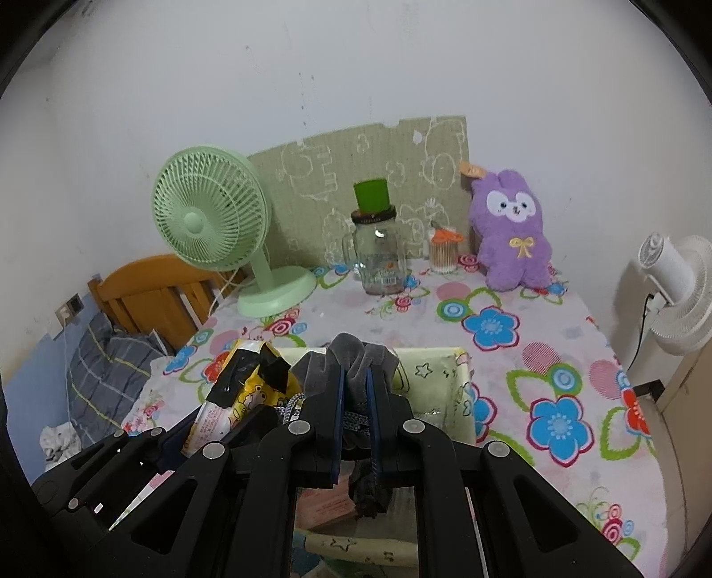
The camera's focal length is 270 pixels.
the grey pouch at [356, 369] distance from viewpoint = 12.3 cm
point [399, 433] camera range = 7.6 cm
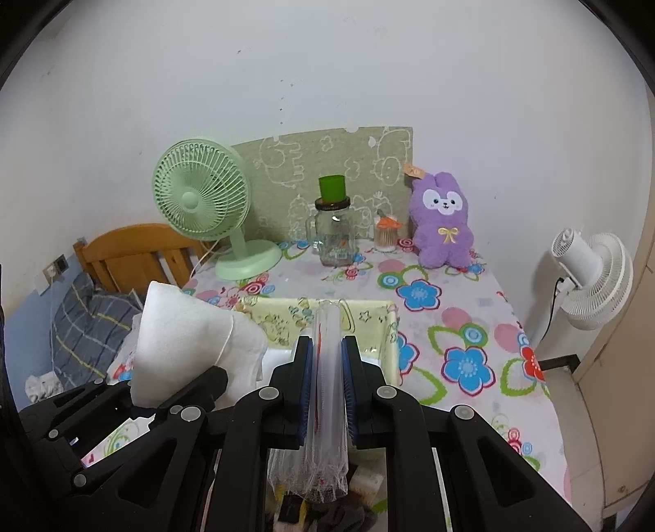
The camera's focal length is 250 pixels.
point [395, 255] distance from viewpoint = 54.9 cm
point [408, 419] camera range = 6.3 cm
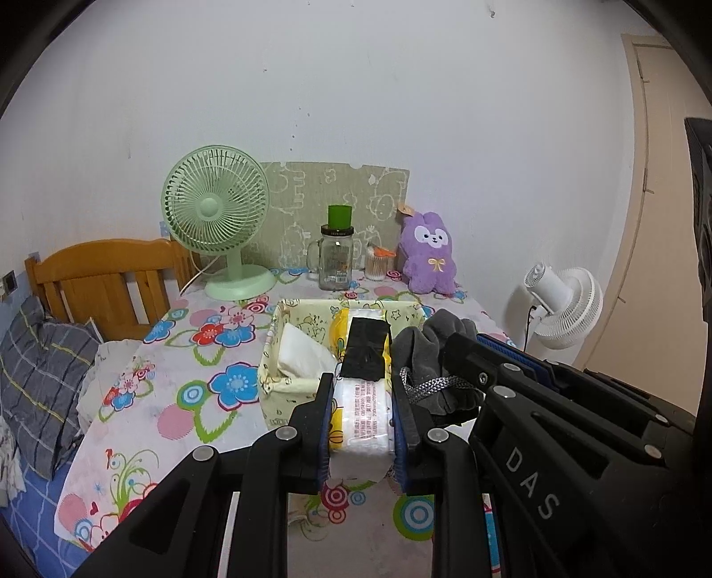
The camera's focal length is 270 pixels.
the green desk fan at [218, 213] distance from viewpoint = 41.2 cm
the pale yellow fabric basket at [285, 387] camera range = 22.5 cm
